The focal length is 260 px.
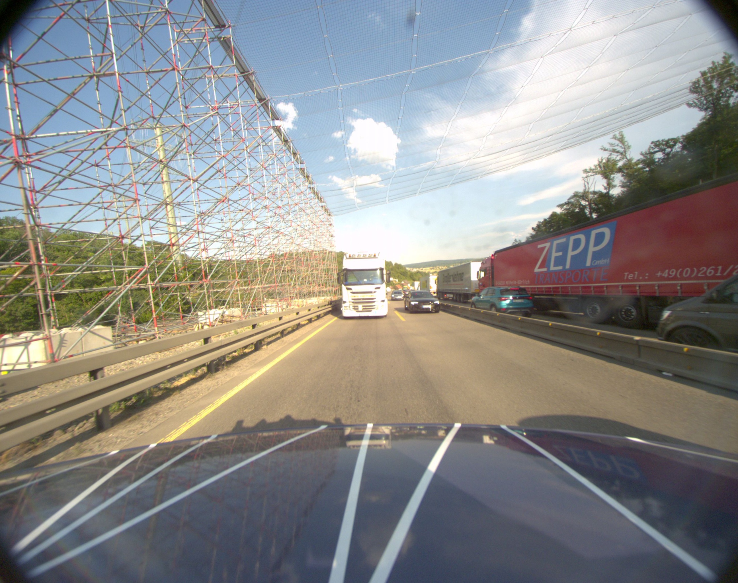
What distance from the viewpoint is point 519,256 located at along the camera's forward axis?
14901mm

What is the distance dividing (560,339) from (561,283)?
627cm

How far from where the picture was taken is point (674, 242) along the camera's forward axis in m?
7.23

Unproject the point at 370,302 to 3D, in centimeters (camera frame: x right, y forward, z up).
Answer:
(2, 1350, -44)

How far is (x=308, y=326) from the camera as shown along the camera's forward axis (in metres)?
12.5

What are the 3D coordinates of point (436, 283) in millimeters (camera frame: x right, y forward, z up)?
(11250, 44422, 1897)

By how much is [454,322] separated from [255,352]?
8775mm

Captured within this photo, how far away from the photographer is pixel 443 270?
34.1m

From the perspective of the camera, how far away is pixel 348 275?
15.5 m

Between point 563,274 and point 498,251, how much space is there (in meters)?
6.10

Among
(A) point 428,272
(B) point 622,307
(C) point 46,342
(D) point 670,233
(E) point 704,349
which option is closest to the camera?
(E) point 704,349

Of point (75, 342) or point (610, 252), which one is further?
point (610, 252)

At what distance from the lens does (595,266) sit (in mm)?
9792

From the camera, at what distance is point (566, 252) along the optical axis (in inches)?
444

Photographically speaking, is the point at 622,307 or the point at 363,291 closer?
the point at 622,307

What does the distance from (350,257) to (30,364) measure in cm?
1081

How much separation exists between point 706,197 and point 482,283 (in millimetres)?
13768

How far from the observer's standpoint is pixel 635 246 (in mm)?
8319

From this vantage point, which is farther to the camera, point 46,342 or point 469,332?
point 469,332

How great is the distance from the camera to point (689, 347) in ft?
15.1

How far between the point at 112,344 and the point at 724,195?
16317 millimetres

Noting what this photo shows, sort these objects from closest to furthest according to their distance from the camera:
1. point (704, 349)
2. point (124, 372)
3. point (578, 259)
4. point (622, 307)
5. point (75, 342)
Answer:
point (124, 372)
point (704, 349)
point (75, 342)
point (622, 307)
point (578, 259)

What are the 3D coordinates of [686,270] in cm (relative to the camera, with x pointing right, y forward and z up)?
(849, 697, 64)
